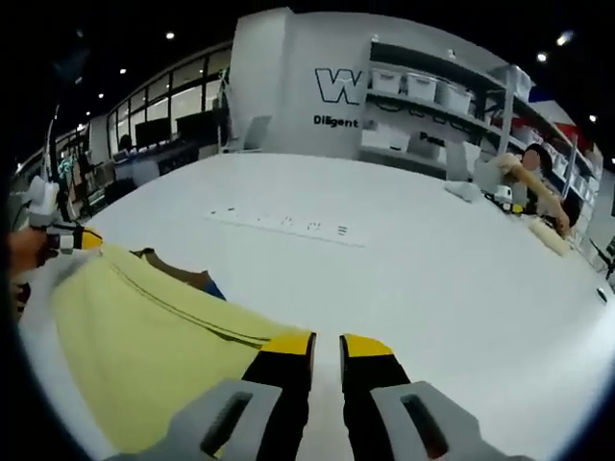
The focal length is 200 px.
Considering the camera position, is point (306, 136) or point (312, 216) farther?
point (306, 136)

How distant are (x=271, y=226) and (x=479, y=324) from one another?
1.018 ft

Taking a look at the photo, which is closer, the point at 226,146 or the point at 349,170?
the point at 349,170

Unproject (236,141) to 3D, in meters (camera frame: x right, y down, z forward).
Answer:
(-0.968, -1.177, 2.069)

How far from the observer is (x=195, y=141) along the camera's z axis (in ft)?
5.890

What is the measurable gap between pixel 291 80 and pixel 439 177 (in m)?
2.148

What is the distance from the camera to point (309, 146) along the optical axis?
2311 mm

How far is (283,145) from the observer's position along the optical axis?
92.62 inches

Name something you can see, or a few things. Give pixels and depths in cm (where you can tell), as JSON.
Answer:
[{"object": "brown template", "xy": [179, 272], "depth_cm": 19.5}, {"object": "garment", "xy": [144, 336]}, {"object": "person", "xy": [532, 186]}]

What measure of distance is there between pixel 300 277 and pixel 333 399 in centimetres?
13.2

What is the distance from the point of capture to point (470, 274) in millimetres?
231

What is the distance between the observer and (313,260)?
24.1 cm

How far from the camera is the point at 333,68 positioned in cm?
173.2

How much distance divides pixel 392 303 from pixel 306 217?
0.651 feet

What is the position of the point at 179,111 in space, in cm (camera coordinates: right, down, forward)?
(-266.1, -246.6, 260.4)

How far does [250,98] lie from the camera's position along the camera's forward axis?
5.966 feet

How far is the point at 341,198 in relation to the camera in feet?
1.354

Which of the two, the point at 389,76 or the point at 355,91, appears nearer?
the point at 389,76
